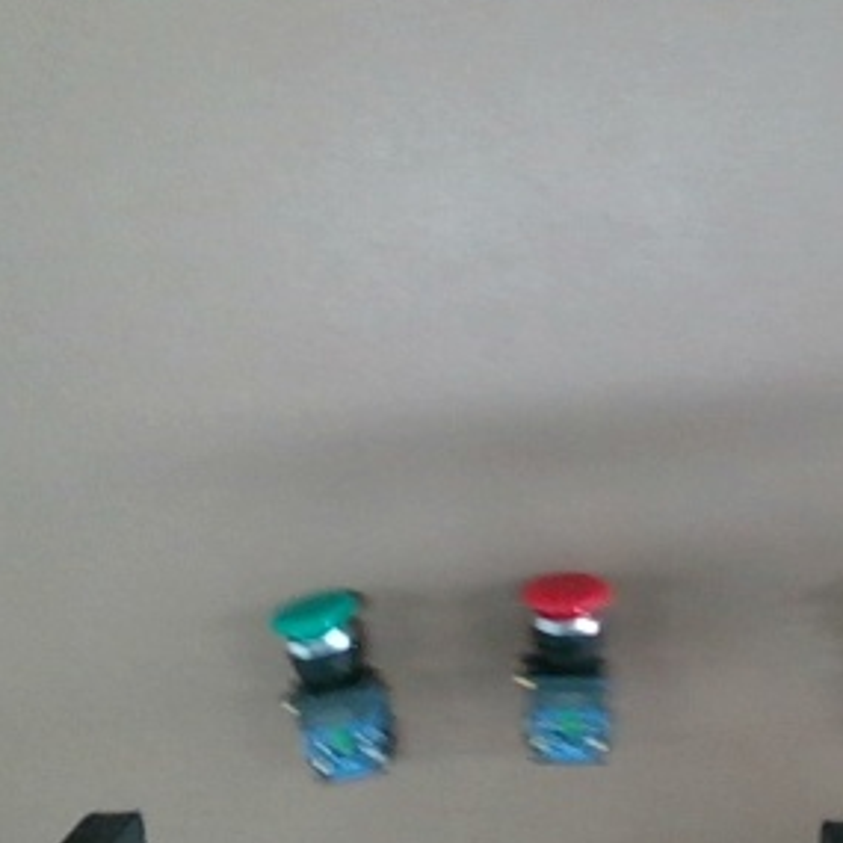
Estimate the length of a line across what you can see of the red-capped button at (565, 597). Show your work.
Real size: about 3.7 cm
Opposite edges: (525, 597), (610, 597)
Size in the image = 610 - 525 = 85 px
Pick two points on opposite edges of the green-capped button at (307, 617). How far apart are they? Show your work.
Real size: about 3.9 cm
Opposite edges: (270, 626), (360, 606)
Size in the image = sqrt((360 - 270)^2 + (626 - 606)^2) = 92 px
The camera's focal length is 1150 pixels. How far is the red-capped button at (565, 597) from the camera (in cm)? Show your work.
Distance from the camera = focal length * real size / size in the image = 1150 * 3.7 / 85 = 50.1 cm
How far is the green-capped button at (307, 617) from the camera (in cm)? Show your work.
Distance from the camera = focal length * real size / size in the image = 1150 * 3.9 / 92 = 48.8 cm
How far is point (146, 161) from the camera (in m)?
0.493
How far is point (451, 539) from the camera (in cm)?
51.5
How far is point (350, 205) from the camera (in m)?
0.495
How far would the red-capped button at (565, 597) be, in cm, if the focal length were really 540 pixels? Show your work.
Distance from the camera = focal length * real size / size in the image = 540 * 3.7 / 85 = 23.5 cm
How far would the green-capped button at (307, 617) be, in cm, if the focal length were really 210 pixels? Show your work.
Distance from the camera = focal length * real size / size in the image = 210 * 3.9 / 92 = 8.9 cm
